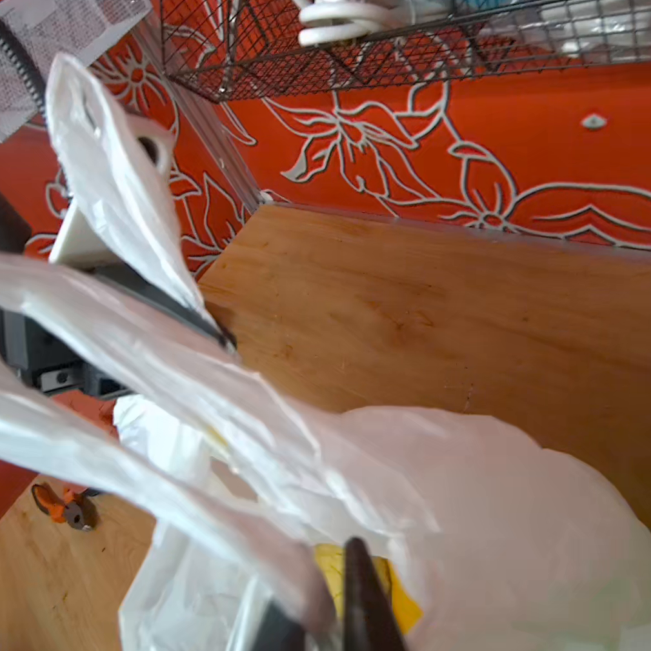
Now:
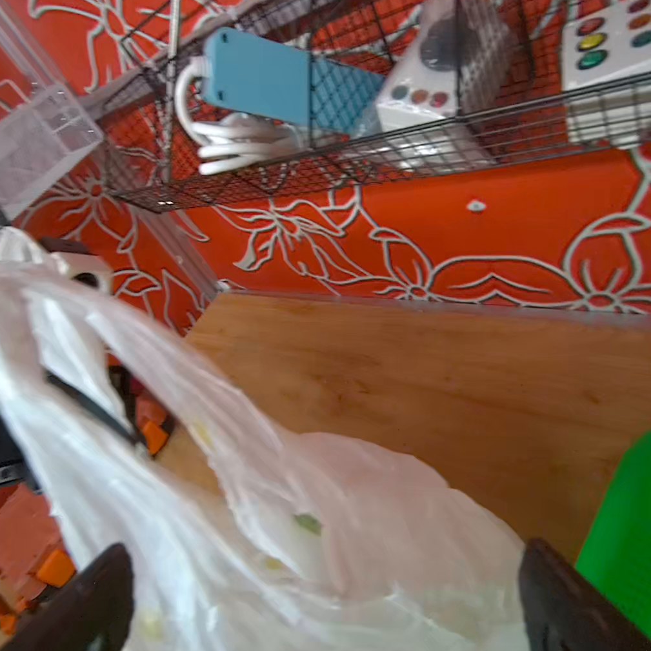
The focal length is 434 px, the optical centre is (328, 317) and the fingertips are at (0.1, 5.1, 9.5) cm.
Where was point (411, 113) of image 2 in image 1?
out of view
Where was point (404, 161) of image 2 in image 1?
[566, 43]
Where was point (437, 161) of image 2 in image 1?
[621, 43]
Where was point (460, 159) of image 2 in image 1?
out of view
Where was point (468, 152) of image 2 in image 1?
out of view
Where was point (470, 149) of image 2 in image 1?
out of view
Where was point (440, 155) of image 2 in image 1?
[623, 36]
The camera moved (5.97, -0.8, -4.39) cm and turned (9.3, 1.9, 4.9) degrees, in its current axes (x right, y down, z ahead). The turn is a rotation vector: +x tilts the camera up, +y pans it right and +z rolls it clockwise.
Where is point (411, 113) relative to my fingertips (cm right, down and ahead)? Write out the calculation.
Match in image 1: out of view, so can't triangulate
Depth: about 28.5 cm
Right of the camera: about 5.5 cm
Down from the camera: about -12.5 cm
Offset = (right, down, depth) - fingertips = (5.5, -12.5, 28.5) - (0.1, 5.1, 9.5) = (5.4, -17.6, 19.0) cm
Would the fingertips close on that exact spot? no
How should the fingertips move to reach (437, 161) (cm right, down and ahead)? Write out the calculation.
Match in image 1: (621, 43)
Lens distortion: small
With the camera's turn undone = (621, 43) rotated by (-9.3, -1.9, -4.9) degrees = (558, 117)
Shift in x = 558 - 437 = 121 px
Pixels from centre = 558 - 328 = 230 px
Depth = (focal length * move right - pixels from centre * move ahead) / shift = (434 * 5.97 - 230 * (-4.39)) / 121 = (2590.98 - (-1009.7)) / 121 = 3600.68 / 121 = 29.8 cm
Right of the camera: about 7.5 cm
Down from the camera: about -10.0 cm
Offset = (right, down, depth) - fingertips = (7.5, -10.0, 29.8) - (0.1, 5.1, 9.5) = (7.4, -15.1, 20.3) cm
Would the fingertips close on that exact spot? no
